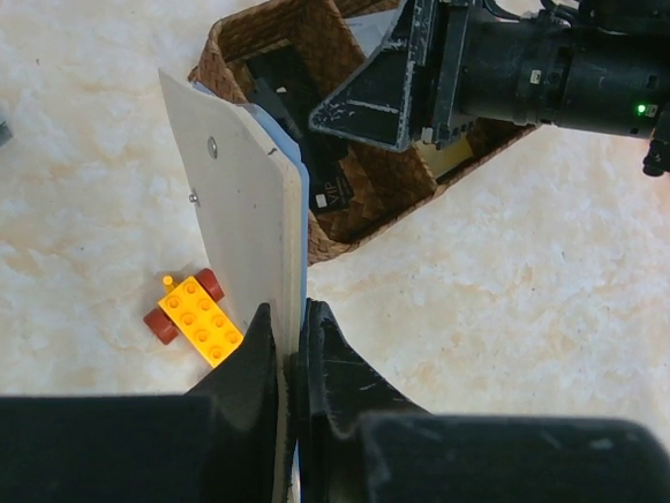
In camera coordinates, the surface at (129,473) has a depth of 30 mm.
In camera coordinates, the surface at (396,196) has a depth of 444 mm.
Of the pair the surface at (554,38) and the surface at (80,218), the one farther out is the surface at (80,218).
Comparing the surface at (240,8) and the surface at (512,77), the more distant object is the surface at (240,8).
